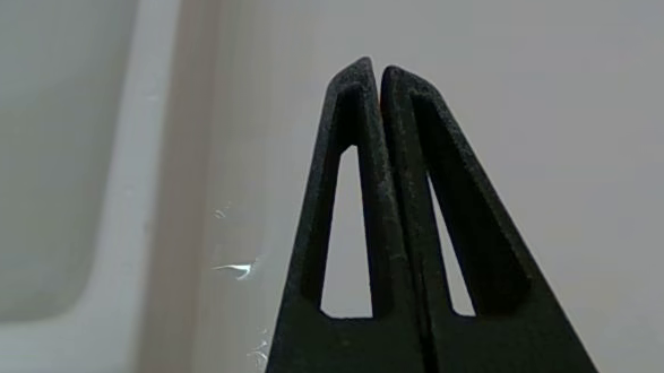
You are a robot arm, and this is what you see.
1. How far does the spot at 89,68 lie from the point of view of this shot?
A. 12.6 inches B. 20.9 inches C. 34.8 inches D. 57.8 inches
A. 12.6 inches
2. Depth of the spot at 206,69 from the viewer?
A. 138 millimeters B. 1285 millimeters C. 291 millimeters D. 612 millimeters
C. 291 millimeters
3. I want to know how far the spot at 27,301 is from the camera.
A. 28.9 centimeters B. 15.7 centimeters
A. 28.9 centimeters
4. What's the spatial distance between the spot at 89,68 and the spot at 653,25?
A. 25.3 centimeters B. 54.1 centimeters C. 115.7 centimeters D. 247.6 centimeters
A. 25.3 centimeters
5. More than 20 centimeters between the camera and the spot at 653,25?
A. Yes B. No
A. Yes
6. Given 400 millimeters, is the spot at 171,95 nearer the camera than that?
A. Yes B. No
A. Yes
